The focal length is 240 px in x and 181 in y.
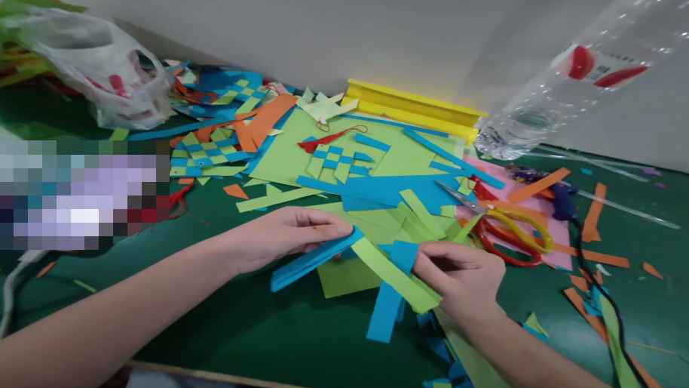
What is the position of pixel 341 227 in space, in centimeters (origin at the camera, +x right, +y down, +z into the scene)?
(-0.2, 3.9, 20.4)

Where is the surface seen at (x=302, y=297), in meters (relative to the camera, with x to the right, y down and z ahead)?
(-0.045, 0.145, 0.236)

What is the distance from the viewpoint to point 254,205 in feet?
0.996

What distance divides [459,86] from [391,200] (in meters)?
0.311

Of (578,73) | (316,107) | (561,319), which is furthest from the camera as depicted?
(316,107)

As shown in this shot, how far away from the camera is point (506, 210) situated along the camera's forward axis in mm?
355

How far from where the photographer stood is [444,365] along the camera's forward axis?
0.676ft

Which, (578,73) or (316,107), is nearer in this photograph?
(578,73)

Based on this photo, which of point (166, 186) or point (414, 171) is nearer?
point (166, 186)

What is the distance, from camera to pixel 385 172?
37.4 centimetres

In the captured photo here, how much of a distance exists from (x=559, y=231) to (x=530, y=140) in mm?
203

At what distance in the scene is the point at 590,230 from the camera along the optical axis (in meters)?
0.371

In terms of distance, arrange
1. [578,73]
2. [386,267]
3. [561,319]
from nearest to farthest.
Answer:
1. [386,267]
2. [561,319]
3. [578,73]

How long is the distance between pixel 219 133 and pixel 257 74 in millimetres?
197

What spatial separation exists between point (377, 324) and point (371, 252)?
0.251 ft

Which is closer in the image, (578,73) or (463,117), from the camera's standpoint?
(578,73)

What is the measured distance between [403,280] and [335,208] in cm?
16.5

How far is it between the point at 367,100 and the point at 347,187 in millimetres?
248

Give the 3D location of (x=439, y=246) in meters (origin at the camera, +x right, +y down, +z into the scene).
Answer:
(0.078, 0.058, 0.190)

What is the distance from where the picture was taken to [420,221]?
31.8 cm

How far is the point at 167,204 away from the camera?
28.5 cm

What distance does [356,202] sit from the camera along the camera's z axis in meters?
0.325

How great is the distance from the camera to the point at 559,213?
37.5 cm
